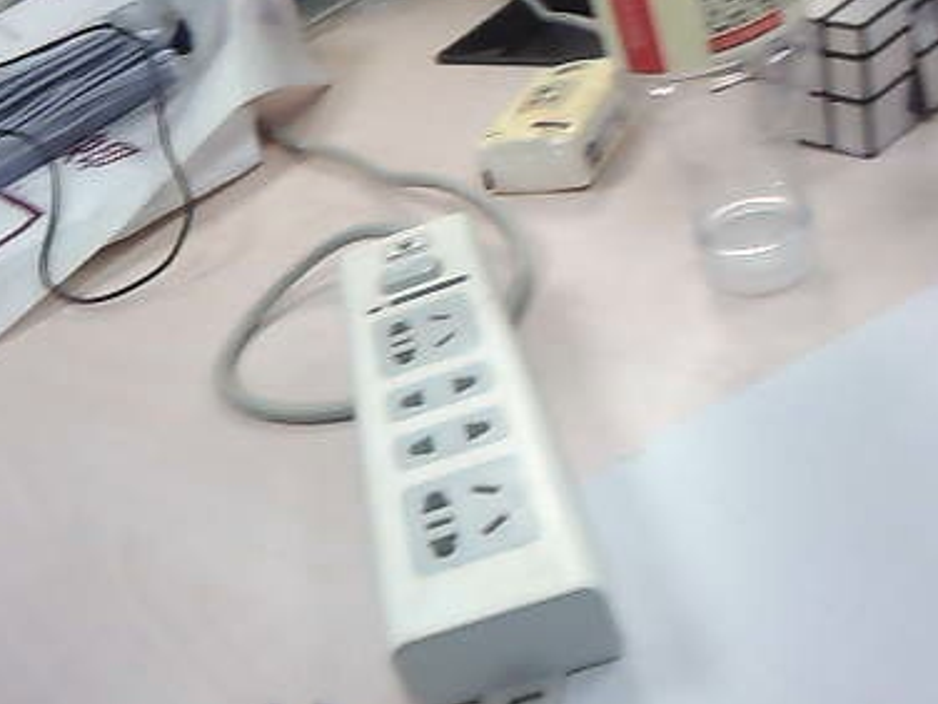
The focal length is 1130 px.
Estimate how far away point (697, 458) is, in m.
0.343
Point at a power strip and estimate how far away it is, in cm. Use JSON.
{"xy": [495, 597], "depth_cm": 27.7}
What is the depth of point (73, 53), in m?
0.699
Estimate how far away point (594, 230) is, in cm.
47.5
